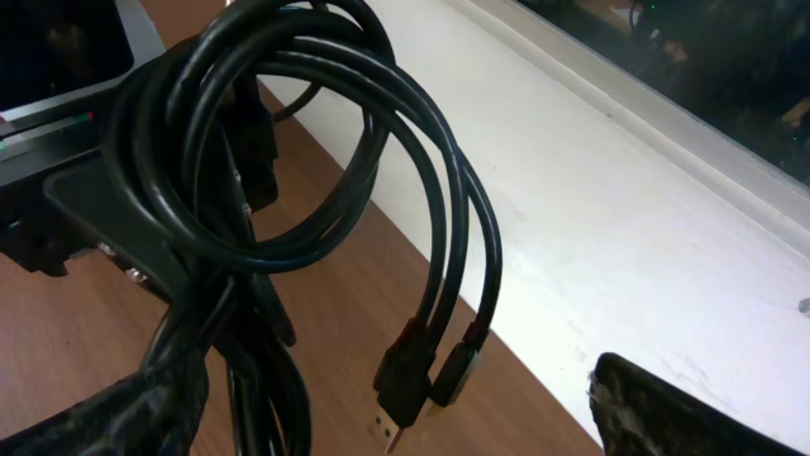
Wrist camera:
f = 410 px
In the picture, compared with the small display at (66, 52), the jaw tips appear lower.
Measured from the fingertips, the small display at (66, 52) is 125mm away.
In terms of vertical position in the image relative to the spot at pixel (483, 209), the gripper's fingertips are further down.
